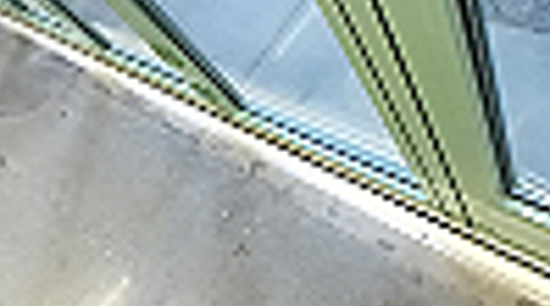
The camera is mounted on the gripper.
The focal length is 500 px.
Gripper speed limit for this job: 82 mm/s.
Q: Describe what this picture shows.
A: A tilted, blurry view of glass panes in green frames, with a pale strip along their base next to a mottled grey surface.
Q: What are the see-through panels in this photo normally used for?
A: Letting in light
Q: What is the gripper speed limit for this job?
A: The gripper speed limit is 82 mm/s.
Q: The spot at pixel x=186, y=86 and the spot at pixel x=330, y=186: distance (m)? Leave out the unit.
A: 0.73
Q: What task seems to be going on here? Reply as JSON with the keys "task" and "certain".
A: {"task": "unclear; the camera is pointed at glass panes and a grey surface, with nothing being handled", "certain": false}
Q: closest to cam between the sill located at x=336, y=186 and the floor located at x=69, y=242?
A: sill
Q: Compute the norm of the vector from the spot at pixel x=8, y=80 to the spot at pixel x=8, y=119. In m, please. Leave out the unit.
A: 0.29
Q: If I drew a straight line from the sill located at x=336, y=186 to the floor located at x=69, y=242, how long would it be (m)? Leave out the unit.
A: 1.07
